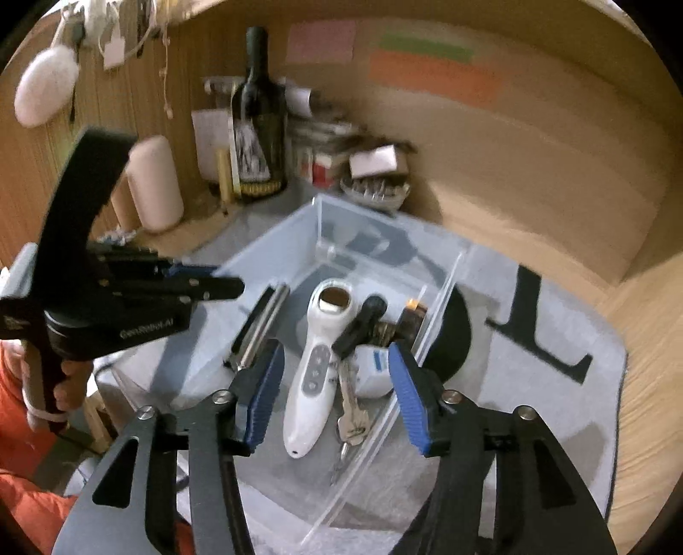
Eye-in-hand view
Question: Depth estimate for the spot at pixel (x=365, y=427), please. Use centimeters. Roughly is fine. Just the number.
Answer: 18

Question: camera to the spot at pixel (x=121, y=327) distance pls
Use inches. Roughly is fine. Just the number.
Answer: 3

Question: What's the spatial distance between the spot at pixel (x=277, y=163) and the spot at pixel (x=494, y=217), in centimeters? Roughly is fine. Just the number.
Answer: 34

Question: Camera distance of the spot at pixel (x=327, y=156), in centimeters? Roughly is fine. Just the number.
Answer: 35

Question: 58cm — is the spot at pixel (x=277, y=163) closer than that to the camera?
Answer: Yep

